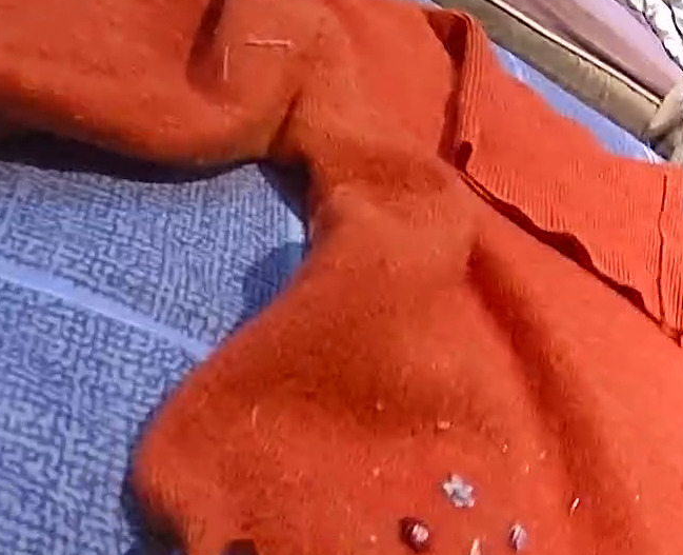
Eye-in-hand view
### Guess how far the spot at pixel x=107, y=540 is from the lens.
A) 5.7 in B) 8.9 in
A) 5.7 in

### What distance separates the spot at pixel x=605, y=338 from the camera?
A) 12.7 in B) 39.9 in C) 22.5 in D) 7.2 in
A) 12.7 in

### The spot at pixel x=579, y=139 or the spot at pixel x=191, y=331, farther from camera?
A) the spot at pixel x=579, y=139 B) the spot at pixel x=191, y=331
A) the spot at pixel x=579, y=139

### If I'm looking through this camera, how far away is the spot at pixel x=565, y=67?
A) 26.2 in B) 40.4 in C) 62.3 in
B) 40.4 in

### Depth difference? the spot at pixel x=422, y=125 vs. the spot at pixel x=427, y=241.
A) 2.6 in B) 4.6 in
B) 4.6 in

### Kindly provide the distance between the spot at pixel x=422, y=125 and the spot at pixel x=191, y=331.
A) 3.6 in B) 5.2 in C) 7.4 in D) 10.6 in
C) 7.4 in

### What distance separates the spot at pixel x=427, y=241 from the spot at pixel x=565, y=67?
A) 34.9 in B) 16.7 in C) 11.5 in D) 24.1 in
A) 34.9 in

